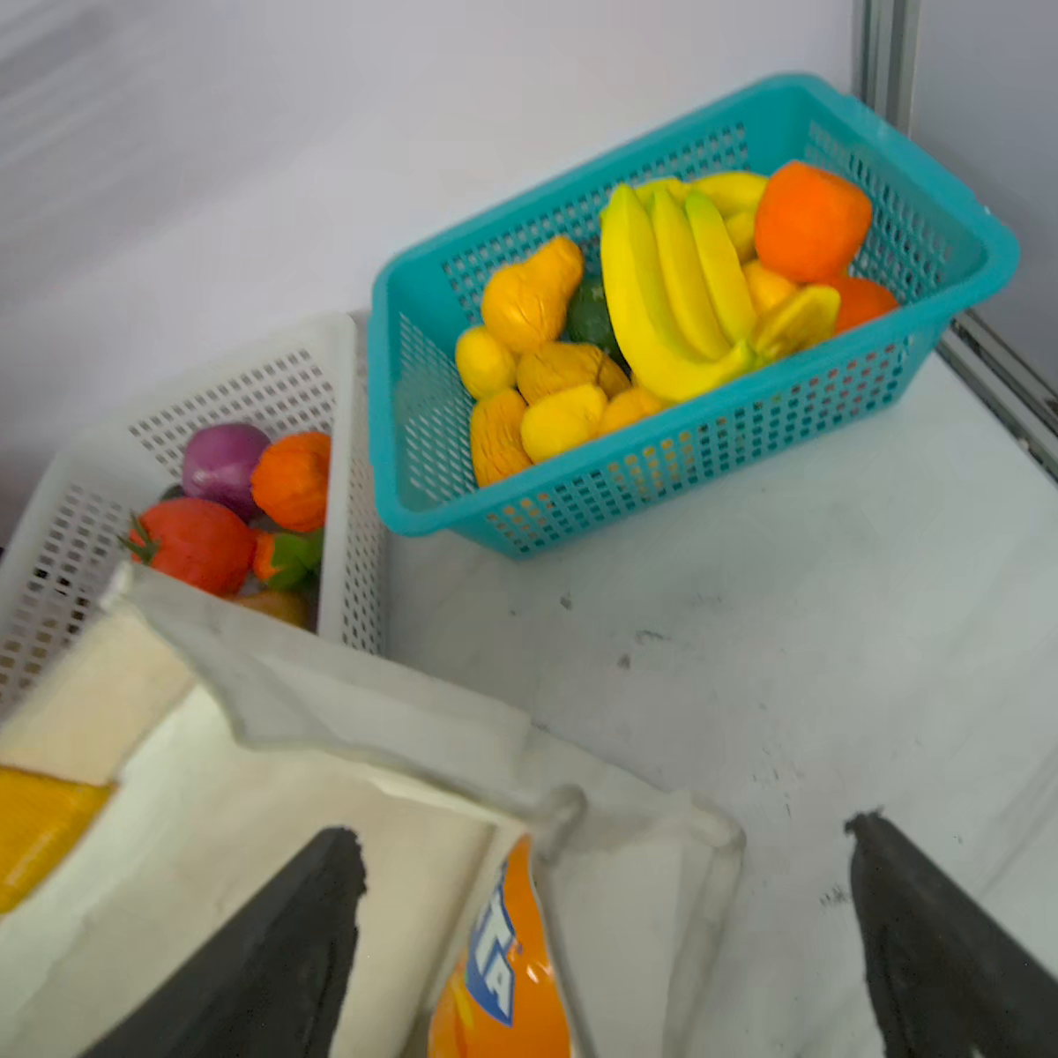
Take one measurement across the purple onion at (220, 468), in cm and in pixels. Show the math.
Real size: about 5.3 cm
Opposite edges: (183, 462), (252, 473)
Size in the image = sqrt((252 - 183)^2 + (473 - 462)^2) = 70 px
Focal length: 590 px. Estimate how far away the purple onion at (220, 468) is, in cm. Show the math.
Distance = focal length * real size / size in the image = 590 * 5.3 / 70 = 44.7 cm
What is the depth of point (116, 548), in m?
0.462
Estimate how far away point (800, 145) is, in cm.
43.2
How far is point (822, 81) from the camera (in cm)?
40.9
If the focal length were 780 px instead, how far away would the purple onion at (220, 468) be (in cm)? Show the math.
Distance = focal length * real size / size in the image = 780 * 5.3 / 70 = 59.1 cm
